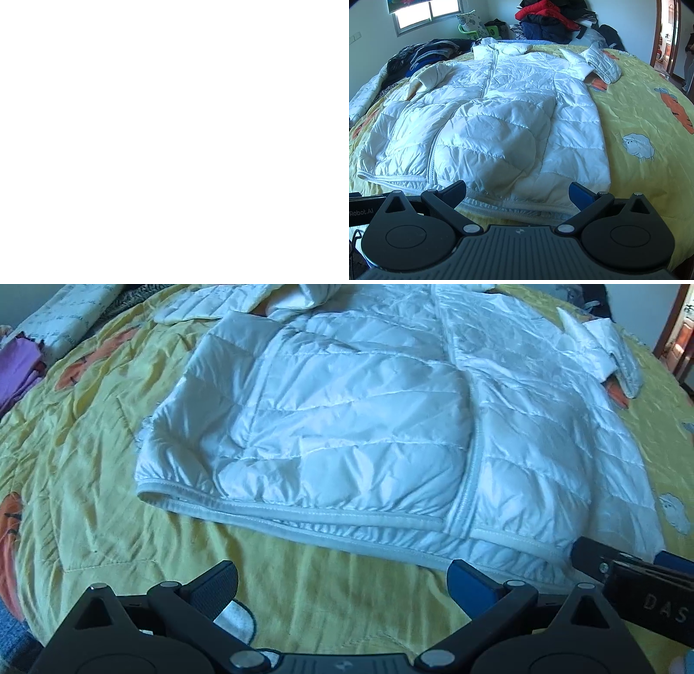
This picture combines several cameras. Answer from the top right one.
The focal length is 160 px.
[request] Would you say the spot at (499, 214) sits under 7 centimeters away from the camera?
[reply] No.
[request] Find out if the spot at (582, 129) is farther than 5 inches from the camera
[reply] Yes.
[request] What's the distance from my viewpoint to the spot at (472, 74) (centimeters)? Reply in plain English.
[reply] The z-distance from the camera to the spot at (472, 74) is 46.9 centimeters.
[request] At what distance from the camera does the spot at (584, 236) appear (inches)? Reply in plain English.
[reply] From the viewpoint of this photo, the spot at (584, 236) is 1.9 inches away.
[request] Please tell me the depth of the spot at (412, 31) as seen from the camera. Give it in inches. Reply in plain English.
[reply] The spot at (412, 31) appears at a camera distance of 53.4 inches.
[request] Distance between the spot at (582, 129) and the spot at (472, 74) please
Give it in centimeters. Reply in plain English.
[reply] From the spot at (582, 129) to the spot at (472, 74) it is 39.2 centimeters.
